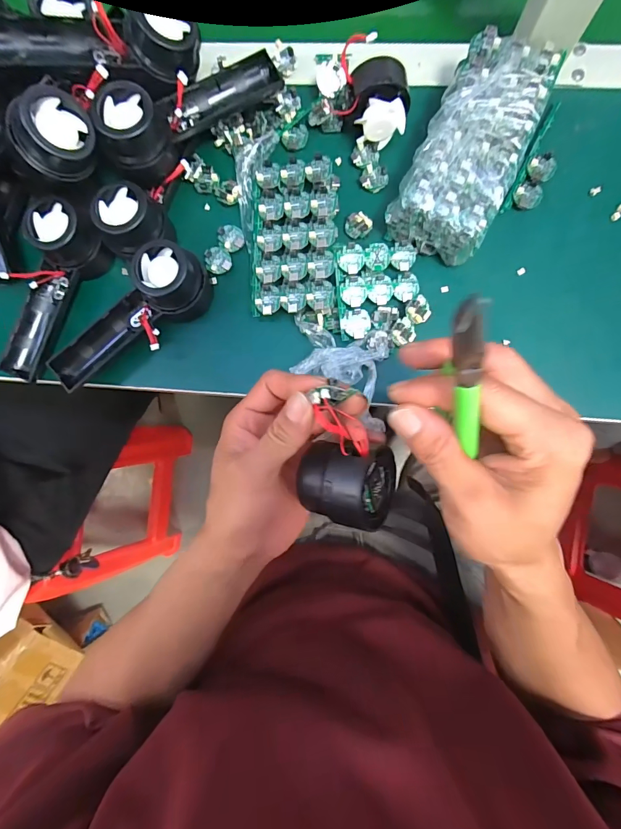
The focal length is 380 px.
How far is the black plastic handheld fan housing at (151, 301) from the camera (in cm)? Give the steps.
Endpoints: (51, 368), (200, 261)
Real span: about 16.3 cm
Span in the image = sqrt((200 - 51)^2 + (368 - 261)^2) = 183 px
Depth = focal length * real span / span in the image = 380 * 16.3 / 183 = 33.8 cm
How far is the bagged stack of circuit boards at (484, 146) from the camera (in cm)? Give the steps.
Endpoints: (522, 42), (418, 252)
Real span: about 19.9 cm
Span in the image = sqrt((522 - 418)^2 + (252 - 42)^2) = 234 px
Depth = focal length * real span / span in the image = 380 * 19.9 / 234 = 32.3 cm
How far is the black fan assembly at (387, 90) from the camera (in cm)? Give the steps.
Endpoints: (379, 56), (379, 151)
Real span: about 8.3 cm
Span in the image = 151 - 56 = 95 px
Depth = focal length * real span / span in the image = 380 * 8.3 / 95 = 33.2 cm
